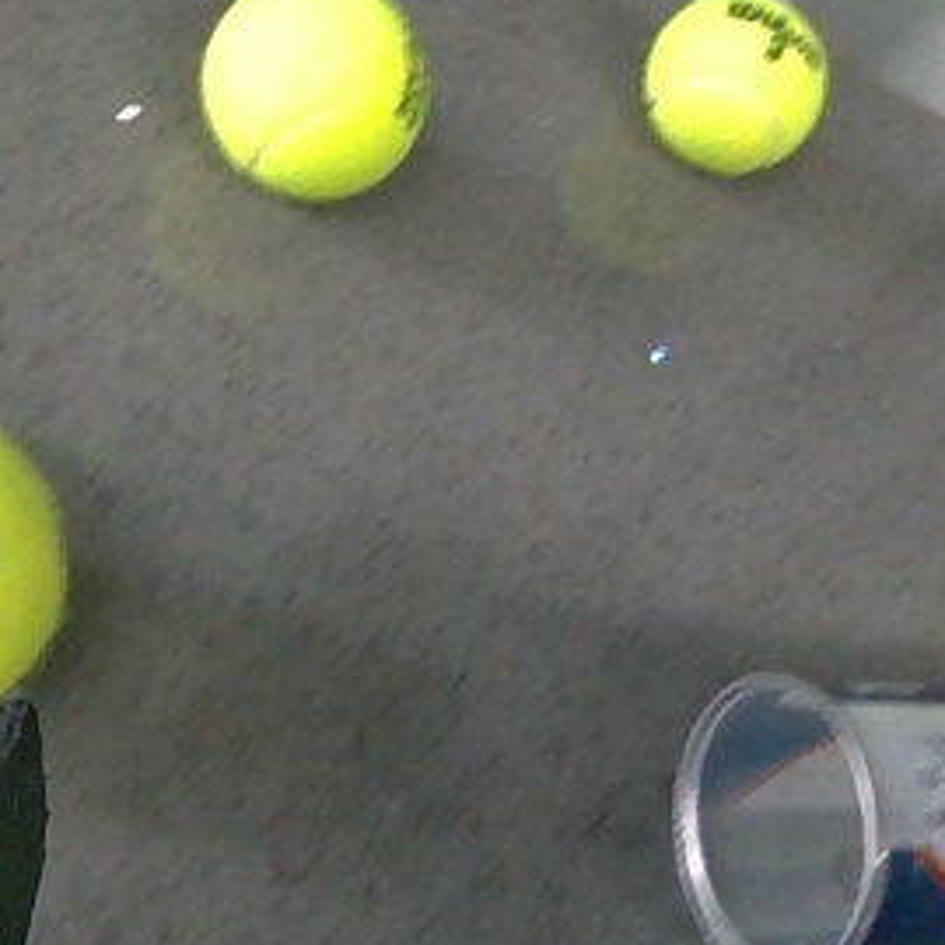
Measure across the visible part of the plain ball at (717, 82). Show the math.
Real size ~ 6.9 cm
Endpoints: (645, 82), (827, 82)
Size in pixels = 827 - 645 = 182 px
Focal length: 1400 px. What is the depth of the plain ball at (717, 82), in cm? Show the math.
Depth = focal length * real size / size in pixels = 1400 * 6.9 / 182 = 53.1 cm
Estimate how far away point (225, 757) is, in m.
0.33
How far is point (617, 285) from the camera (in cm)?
49.8
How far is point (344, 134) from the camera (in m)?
0.41
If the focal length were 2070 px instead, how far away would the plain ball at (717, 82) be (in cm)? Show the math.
Depth = focal length * real size / size in pixels = 2070 * 6.9 / 182 = 78.5 cm
